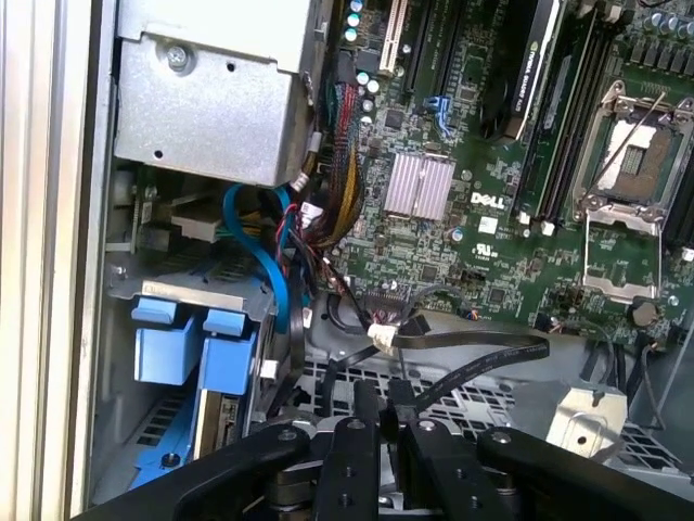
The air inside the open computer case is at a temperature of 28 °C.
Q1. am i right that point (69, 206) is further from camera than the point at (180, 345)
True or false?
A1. False.

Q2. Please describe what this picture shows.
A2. The picture shows the inside of an open computer case, with a green circuit board, a metal box, assorted cables and two blue plastic pieces, while a black gripper reaches in from below.

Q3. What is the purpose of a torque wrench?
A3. A torque wrench is used to tighten a fastener to a specified torque.

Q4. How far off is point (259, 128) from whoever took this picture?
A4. About 16.3 centimetres.

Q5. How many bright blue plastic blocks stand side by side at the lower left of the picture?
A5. Two

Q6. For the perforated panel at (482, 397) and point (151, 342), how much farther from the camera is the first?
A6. About 15.5 centimetres.

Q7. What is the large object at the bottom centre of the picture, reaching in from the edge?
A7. A black gripper

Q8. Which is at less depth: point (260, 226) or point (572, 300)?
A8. Point (260, 226).

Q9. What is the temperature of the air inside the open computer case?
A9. The temperature of the air inside the open computer case is 28 °C.

